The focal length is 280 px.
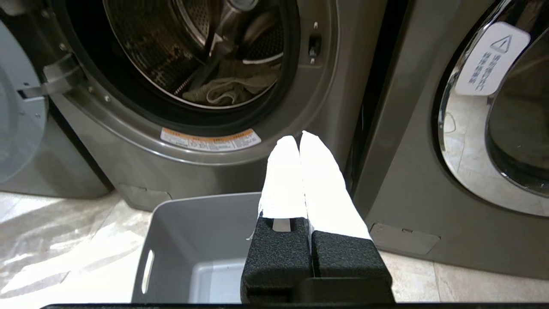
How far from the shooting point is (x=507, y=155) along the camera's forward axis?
494mm

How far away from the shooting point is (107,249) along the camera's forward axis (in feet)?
2.74

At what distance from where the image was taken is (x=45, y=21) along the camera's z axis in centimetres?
51.5

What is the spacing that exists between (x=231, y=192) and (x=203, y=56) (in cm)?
56.9

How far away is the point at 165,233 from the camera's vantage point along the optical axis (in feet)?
2.02

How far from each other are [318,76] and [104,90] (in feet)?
1.55

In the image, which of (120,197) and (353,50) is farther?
(120,197)

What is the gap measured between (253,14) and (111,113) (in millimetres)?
569

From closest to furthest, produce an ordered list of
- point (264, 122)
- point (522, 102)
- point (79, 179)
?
point (522, 102), point (264, 122), point (79, 179)

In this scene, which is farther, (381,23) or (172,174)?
(172,174)

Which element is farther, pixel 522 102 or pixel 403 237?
pixel 403 237

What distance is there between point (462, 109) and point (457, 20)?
14.1 cm

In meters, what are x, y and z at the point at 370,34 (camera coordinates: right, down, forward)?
(0.150, -0.190, 0.434)

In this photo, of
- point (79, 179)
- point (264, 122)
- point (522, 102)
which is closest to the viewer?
point (522, 102)

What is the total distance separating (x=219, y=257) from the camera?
30.78 inches

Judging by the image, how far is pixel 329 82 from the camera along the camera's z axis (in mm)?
495

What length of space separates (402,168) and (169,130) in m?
0.54

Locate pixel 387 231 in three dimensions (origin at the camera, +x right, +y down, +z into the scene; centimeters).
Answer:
(29.4, 20.2, 72.6)

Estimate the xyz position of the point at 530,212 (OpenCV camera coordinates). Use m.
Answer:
(0.519, 0.117, 0.557)

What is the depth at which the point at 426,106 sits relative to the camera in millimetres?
462

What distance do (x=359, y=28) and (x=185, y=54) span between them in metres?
0.69

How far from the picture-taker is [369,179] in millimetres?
631

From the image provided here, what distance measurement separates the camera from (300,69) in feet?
1.70
